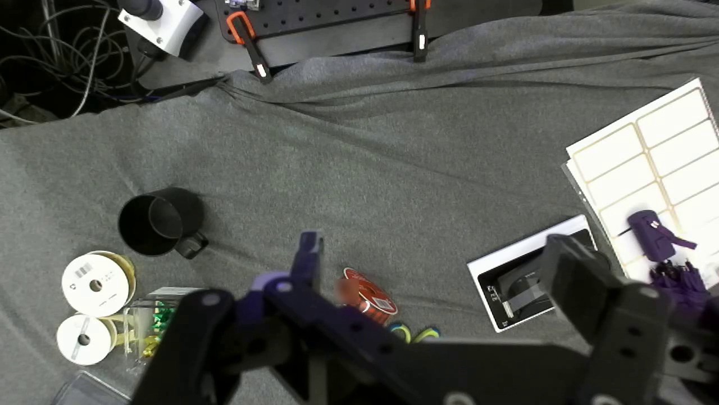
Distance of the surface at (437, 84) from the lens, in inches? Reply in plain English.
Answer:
The camera is separated from the surface at (437, 84) by 24.2 in.
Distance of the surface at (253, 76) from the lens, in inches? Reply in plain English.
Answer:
The camera is separated from the surface at (253, 76) by 23.8 in.
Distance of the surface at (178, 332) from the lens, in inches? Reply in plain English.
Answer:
The camera is separated from the surface at (178, 332) by 3.7 in.
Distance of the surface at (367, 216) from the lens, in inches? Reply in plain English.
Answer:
The camera is separated from the surface at (367, 216) by 25.3 in.
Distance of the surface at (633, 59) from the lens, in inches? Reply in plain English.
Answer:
The camera is separated from the surface at (633, 59) by 24.1 in.
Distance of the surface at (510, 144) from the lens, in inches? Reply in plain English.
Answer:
The camera is separated from the surface at (510, 144) by 24.8 in.
